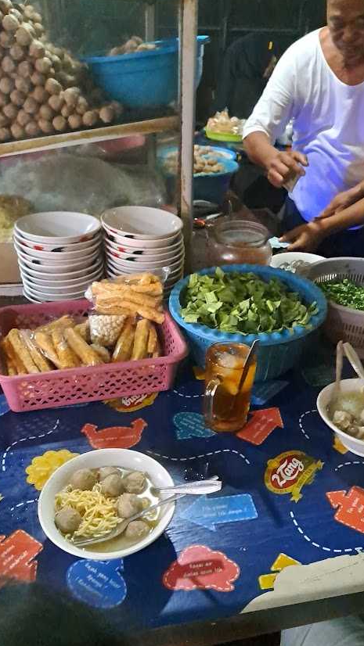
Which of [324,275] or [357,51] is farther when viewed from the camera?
[357,51]

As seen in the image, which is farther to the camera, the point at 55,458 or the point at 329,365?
the point at 329,365

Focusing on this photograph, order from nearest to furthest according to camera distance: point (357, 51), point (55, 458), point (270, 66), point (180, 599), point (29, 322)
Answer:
point (180, 599)
point (55, 458)
point (29, 322)
point (357, 51)
point (270, 66)

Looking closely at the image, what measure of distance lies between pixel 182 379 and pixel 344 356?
45 cm

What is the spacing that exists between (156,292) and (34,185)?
0.56 metres

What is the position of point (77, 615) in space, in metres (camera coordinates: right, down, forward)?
(-0.12, 0.32, 0.54)

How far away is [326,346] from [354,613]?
0.74 meters

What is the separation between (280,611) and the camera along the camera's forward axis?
0.78m

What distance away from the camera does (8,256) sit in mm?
1526

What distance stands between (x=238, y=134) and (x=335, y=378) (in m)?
2.63

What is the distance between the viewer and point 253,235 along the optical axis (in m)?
1.54

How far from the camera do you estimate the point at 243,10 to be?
441 cm

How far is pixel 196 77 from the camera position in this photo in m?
1.40

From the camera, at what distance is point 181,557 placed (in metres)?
0.83

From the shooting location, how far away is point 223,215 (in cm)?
252

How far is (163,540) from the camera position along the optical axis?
86 centimetres

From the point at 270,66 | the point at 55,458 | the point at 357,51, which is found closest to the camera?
the point at 55,458

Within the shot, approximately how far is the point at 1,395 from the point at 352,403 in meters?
0.82

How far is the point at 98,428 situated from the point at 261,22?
4521mm

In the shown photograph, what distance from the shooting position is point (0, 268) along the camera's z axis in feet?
5.06

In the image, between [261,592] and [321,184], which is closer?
[261,592]

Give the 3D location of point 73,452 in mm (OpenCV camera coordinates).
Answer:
(-226, 271, 1029)

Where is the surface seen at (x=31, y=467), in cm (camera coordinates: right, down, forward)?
(-30, 29, 99)
